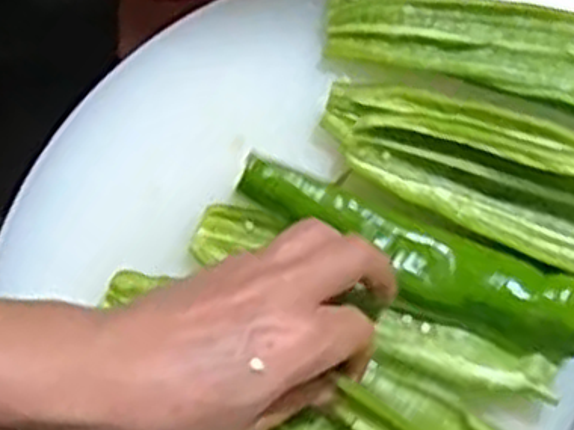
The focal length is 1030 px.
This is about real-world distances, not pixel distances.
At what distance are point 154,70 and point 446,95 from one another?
141 mm

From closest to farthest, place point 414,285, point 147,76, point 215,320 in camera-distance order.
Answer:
point 215,320 → point 414,285 → point 147,76

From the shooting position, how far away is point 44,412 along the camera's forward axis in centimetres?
35.4

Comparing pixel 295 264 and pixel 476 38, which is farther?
pixel 476 38

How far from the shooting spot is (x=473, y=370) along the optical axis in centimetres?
44.8

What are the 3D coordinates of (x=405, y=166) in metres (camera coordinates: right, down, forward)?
(0.054, -0.022, 0.468)

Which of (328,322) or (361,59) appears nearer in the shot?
(328,322)

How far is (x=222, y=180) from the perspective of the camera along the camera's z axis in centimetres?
49.4

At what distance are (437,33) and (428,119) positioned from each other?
4.6 centimetres

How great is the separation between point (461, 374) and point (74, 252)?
18.8cm

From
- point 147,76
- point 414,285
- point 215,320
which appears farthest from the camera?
point 147,76

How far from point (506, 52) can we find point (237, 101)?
0.427 ft

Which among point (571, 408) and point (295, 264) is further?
point (571, 408)

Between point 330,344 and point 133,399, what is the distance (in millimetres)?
75

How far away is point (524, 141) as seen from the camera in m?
0.457

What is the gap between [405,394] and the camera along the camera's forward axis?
452 millimetres

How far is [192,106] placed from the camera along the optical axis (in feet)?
1.632

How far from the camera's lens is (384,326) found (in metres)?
0.464

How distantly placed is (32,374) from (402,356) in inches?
6.65

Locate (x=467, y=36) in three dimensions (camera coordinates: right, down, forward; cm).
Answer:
(8.5, -8.4, 48.1)

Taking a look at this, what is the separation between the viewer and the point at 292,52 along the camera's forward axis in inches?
19.46

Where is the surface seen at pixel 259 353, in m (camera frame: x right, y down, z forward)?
(-0.010, 0.050, 0.374)

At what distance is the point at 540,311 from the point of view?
44.5 cm
